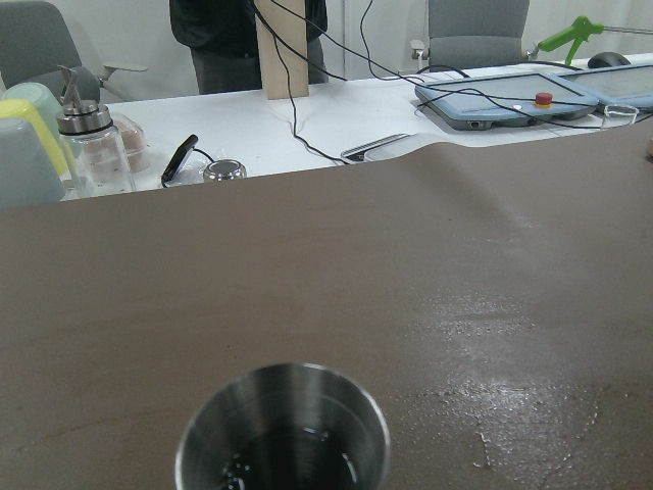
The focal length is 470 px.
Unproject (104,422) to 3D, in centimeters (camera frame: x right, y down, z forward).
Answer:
(-11.7, 9.1, 24.9)

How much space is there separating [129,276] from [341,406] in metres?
0.276

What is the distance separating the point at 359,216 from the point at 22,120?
353 millimetres

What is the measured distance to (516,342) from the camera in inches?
11.38

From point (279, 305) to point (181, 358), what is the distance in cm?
7.2

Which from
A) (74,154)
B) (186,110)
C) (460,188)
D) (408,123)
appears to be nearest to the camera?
(460,188)

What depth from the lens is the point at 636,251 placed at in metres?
0.363

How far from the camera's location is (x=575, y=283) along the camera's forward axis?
1.095 feet

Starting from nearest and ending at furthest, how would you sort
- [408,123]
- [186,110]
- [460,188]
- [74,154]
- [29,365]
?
[29,365], [460,188], [74,154], [408,123], [186,110]

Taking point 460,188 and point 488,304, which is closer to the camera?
point 488,304

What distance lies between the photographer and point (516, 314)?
0.309 metres

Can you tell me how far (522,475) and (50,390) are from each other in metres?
0.252

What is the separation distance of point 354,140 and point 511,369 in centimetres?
62.6

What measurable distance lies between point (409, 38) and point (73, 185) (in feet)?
7.222

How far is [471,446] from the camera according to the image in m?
0.232

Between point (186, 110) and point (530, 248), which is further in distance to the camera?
point (186, 110)

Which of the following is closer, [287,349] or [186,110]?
[287,349]

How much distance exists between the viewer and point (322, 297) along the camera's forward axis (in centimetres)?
32.8

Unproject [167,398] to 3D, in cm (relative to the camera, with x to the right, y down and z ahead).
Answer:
(-8.7, 8.3, 26.1)

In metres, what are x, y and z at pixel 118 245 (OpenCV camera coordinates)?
(-0.170, -0.002, 0.387)

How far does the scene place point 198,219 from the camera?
418 millimetres

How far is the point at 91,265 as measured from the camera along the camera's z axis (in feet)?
1.198

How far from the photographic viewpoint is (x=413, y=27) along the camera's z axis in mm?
2343
